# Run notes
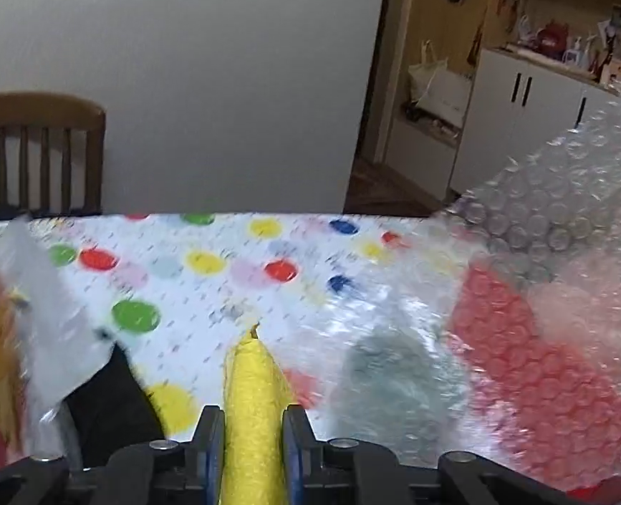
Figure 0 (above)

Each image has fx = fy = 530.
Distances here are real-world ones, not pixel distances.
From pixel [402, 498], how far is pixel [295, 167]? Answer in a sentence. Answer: The real-world distance between pixel [402, 498] and pixel [295, 167] is approximately 140 cm.
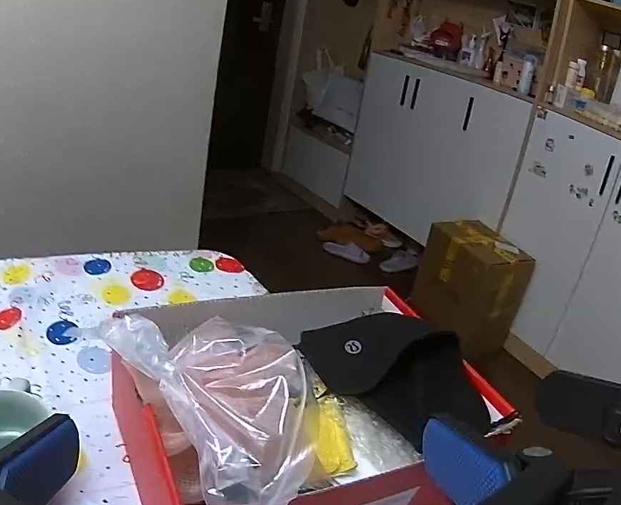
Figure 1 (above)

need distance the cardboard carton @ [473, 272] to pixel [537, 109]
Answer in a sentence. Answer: Measured in 3D, the distance from the cardboard carton @ [473, 272] to pixel [537, 109] is 67 cm.
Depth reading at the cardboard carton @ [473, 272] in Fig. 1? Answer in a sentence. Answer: The distance between the lens and the cardboard carton @ [473, 272] in Fig. 1 is 185 cm.
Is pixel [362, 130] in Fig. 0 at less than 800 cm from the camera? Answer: yes
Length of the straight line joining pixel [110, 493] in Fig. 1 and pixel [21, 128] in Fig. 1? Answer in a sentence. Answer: distance from pixel [110, 493] in Fig. 1 to pixel [21, 128] in Fig. 1 is roughly 106 cm
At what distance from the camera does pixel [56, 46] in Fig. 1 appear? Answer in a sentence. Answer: The estimated depth of pixel [56, 46] in Fig. 1 from the camera is 110 cm.
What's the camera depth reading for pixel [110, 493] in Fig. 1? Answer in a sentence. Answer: The camera is separated from pixel [110, 493] in Fig. 1 by 37 cm.
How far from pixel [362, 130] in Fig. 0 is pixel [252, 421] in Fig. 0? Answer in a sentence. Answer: Taking depth into account, pixel [252, 421] in Fig. 0 and pixel [362, 130] in Fig. 0 are 333 cm apart.
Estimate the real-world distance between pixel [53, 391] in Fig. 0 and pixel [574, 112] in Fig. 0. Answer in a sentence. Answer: The estimated distance from pixel [574, 112] in Fig. 0 to pixel [53, 391] in Fig. 0 is 234 cm.
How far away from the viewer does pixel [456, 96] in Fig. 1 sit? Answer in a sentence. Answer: From where the picture was taken, pixel [456, 96] in Fig. 1 is about 217 cm away.
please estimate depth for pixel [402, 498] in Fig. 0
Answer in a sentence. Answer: The distance between the camera and pixel [402, 498] in Fig. 0 comes out to 8 cm.
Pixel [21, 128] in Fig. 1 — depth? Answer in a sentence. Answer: Pixel [21, 128] in Fig. 1 lies at roughly 114 cm from the camera.
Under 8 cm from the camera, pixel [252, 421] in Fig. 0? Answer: no
